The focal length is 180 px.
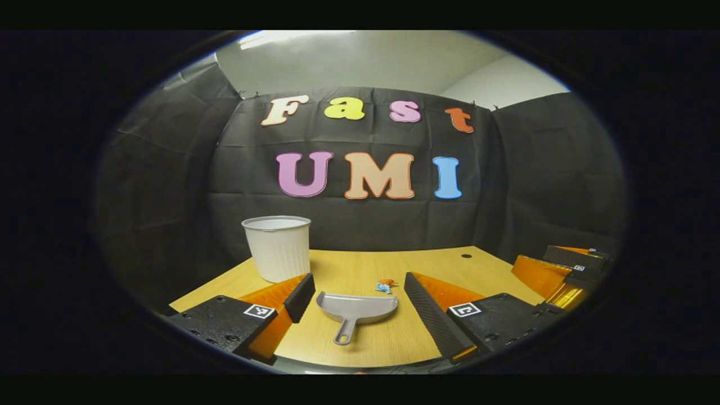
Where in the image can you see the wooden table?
(433, 264)

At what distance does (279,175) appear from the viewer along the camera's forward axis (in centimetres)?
70.2

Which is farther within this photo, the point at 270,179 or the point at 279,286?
the point at 270,179

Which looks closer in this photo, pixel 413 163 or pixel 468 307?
pixel 468 307

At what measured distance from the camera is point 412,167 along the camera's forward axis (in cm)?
72.2

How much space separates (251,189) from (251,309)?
0.782 metres

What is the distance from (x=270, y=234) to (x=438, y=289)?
1.342ft

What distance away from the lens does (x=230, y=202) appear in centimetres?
69.5

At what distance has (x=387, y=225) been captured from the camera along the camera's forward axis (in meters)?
0.737

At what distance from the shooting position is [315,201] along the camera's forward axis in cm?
71.4

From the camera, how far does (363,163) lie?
713mm

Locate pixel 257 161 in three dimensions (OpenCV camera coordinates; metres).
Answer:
(-0.457, -0.227, 0.691)

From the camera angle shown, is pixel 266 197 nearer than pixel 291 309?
No

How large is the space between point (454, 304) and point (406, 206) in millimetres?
676

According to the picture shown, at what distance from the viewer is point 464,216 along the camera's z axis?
2.476 ft

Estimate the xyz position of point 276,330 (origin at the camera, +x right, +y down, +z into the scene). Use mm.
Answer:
(-42, 72, 62)

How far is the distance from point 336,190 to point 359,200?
0.103 meters

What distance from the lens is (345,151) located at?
706 millimetres

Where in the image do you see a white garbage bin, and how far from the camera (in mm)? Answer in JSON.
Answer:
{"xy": [277, 248], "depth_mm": 412}

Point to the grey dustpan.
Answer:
(356,307)
